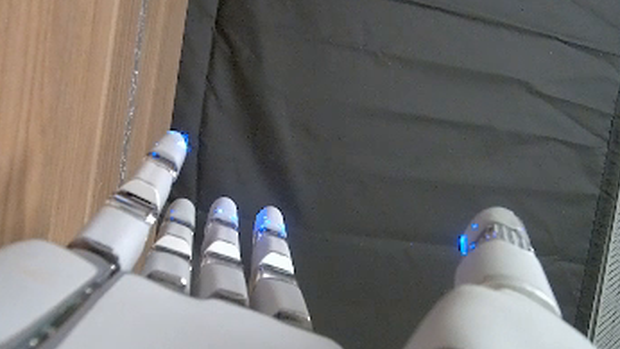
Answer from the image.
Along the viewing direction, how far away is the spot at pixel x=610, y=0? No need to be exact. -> roughly 803 millimetres
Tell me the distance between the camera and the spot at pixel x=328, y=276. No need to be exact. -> roughly 679 millimetres
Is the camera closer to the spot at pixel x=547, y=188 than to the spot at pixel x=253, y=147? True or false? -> false
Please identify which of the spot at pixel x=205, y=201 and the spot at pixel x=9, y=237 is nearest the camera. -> the spot at pixel x=9, y=237
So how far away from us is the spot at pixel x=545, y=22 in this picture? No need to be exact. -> roughly 773 millimetres
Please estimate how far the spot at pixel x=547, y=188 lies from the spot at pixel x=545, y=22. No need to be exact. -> roughly 272 millimetres
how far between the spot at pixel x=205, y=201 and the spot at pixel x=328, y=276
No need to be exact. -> roughly 241 millimetres
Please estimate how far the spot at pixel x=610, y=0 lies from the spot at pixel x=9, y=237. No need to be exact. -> roughly 973 millimetres
